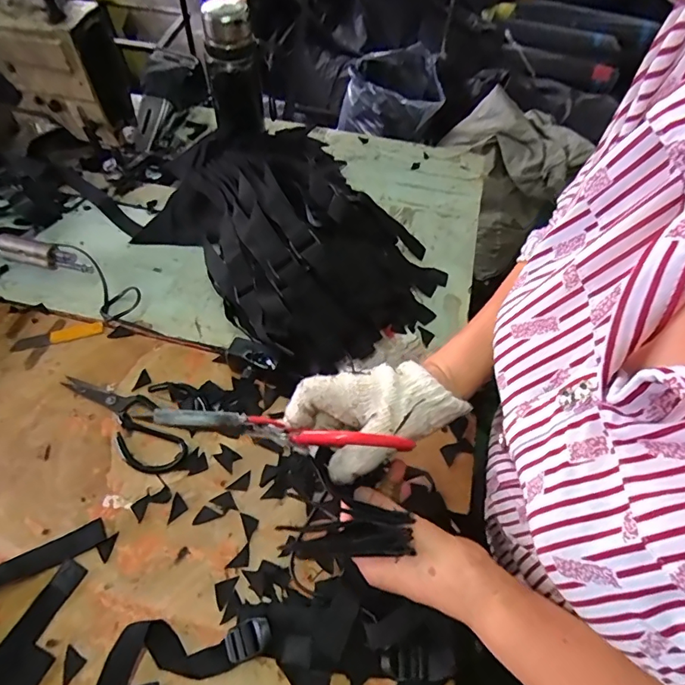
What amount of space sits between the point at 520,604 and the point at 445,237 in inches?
21.91

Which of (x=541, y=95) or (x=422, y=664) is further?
(x=541, y=95)

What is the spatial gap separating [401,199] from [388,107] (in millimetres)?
752

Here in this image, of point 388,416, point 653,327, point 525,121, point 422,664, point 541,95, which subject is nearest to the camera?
point 653,327

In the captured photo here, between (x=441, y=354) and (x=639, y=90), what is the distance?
8.94 inches

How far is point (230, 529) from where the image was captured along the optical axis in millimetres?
500

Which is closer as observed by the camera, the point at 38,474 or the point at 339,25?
the point at 38,474

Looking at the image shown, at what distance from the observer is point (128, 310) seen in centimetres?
61.5

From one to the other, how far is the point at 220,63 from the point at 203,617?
0.735 metres

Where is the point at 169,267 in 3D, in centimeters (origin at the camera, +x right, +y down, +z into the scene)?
(-25.7, -11.1, 69.0)

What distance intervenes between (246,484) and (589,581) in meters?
0.384

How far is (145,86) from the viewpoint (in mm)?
812

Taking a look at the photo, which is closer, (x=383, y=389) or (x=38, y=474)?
(x=383, y=389)

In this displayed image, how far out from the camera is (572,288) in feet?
0.837

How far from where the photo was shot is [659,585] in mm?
189

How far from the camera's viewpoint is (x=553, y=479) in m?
0.251

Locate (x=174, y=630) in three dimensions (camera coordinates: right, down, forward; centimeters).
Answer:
(-16.0, 27.5, 44.5)

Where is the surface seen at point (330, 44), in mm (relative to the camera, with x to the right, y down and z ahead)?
(-48, -1176, 1838)

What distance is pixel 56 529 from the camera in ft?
1.595

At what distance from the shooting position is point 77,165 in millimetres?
781

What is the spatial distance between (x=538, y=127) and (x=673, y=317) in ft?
4.466

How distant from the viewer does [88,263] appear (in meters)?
0.637

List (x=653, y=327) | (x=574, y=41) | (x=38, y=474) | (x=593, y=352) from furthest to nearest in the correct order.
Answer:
(x=574, y=41) > (x=38, y=474) > (x=593, y=352) > (x=653, y=327)
